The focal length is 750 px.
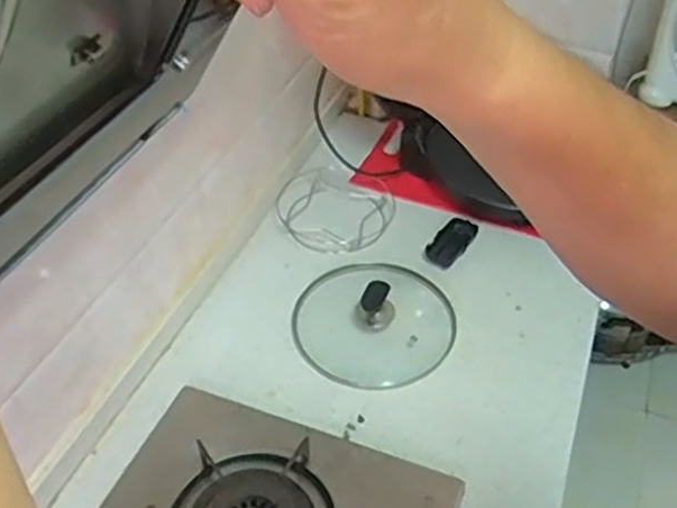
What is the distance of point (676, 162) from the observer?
294 millimetres

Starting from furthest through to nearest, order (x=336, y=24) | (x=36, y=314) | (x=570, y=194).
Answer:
(x=36, y=314)
(x=570, y=194)
(x=336, y=24)

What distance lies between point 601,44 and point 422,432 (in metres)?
0.87

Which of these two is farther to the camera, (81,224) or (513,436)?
(513,436)

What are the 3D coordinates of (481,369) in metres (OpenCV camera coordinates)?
(0.198, 0.160, 1.030)

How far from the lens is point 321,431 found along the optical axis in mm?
968

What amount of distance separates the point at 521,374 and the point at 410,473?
208 mm

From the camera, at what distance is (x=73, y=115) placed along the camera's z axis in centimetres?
64.2

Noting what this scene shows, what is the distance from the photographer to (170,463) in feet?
3.02

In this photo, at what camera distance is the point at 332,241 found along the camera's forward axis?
1235 millimetres

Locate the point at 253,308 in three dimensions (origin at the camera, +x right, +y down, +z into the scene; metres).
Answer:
(-0.128, 0.082, 1.131)

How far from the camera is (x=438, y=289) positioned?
1.14m

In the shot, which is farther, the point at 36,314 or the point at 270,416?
the point at 270,416

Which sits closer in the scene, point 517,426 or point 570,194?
point 570,194

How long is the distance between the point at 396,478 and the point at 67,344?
0.43 m

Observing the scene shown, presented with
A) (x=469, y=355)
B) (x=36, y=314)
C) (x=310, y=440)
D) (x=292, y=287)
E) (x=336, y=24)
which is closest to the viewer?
(x=336, y=24)

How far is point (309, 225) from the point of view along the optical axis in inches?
49.07

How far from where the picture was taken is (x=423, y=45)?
22.4 cm

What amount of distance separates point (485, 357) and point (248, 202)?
0.45 metres

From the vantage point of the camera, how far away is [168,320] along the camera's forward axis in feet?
3.54

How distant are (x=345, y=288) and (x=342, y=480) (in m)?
0.32

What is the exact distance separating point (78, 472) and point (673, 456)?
1228 mm

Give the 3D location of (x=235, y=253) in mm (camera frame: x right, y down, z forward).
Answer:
(-165, -1, 1204)
